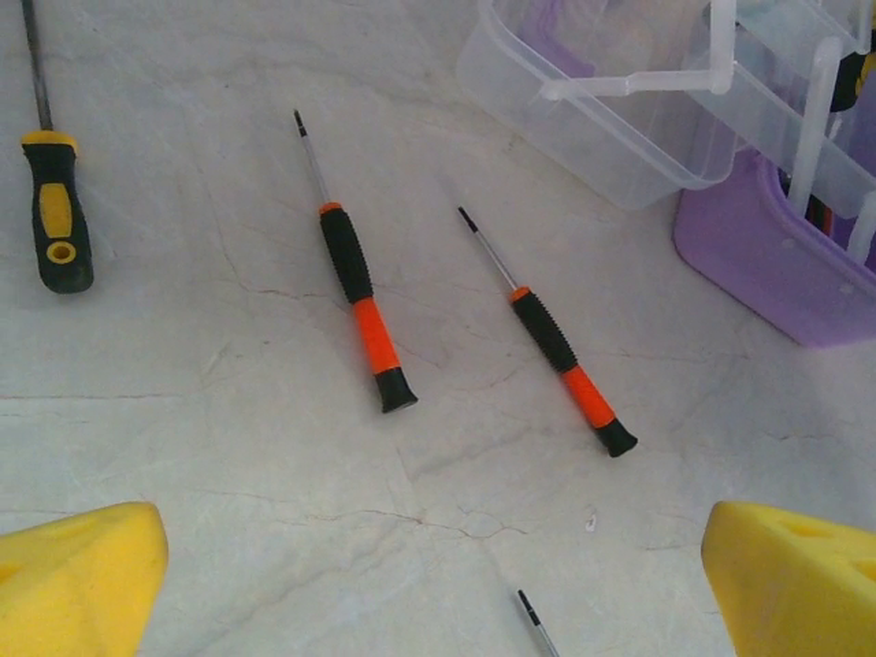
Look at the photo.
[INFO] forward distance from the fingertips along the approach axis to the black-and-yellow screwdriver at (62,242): 0.110m
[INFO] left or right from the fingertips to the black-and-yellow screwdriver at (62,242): Left
